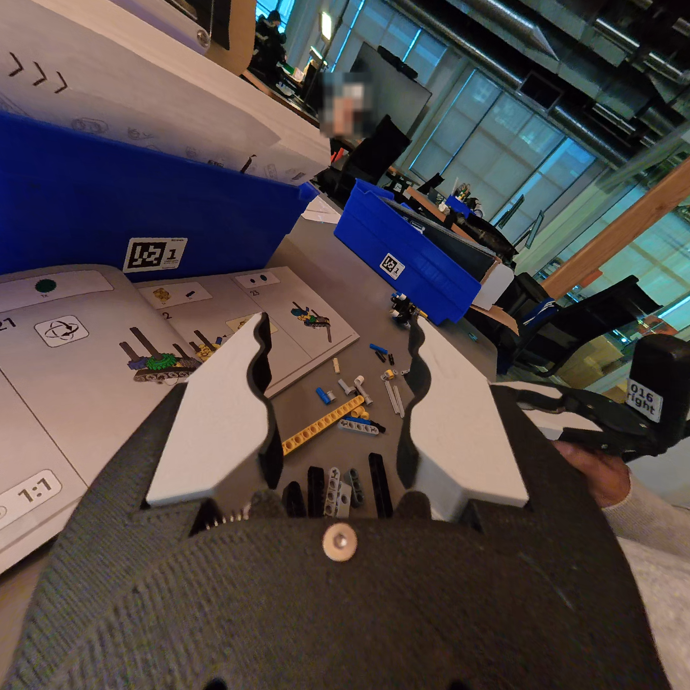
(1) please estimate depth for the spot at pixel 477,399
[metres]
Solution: Approximately 0.085 m.
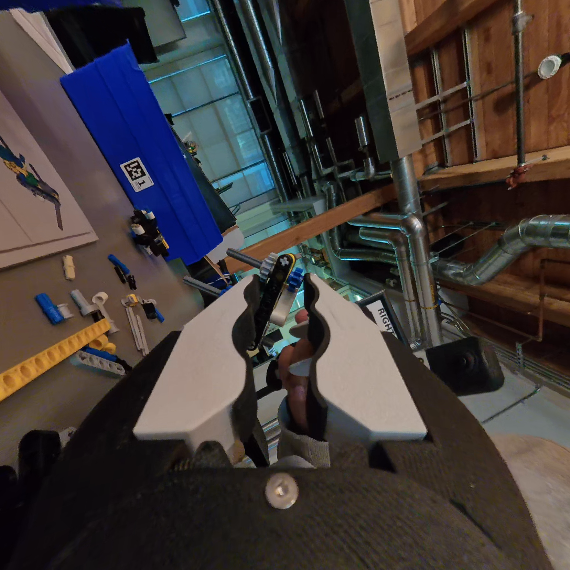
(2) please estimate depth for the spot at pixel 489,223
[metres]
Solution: Approximately 2.922 m.
